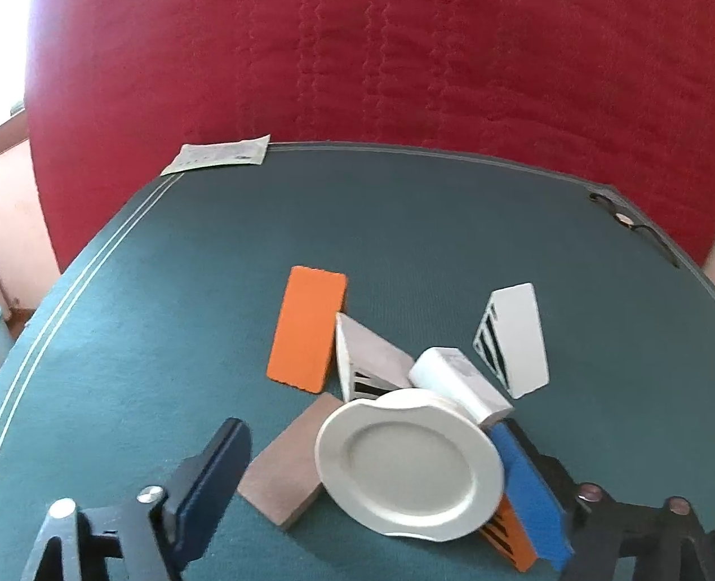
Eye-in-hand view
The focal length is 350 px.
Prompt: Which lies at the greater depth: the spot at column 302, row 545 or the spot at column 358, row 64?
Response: the spot at column 358, row 64

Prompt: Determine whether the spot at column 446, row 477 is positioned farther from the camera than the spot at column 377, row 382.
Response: no

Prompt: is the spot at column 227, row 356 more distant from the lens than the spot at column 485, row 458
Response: yes

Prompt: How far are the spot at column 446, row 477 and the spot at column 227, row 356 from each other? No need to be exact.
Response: approx. 13 centimeters

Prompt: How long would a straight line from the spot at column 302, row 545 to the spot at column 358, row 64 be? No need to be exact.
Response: approx. 56 centimeters

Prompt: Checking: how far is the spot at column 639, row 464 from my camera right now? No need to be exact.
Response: approx. 13 centimeters

